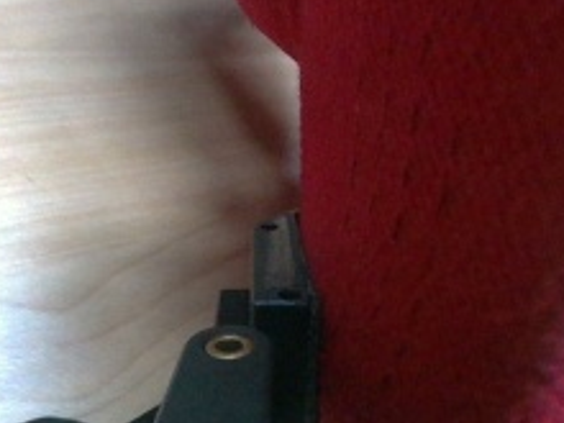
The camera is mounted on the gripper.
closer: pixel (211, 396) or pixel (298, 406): pixel (211, 396)
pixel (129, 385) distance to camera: 141 millimeters
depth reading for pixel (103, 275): 156 millimeters
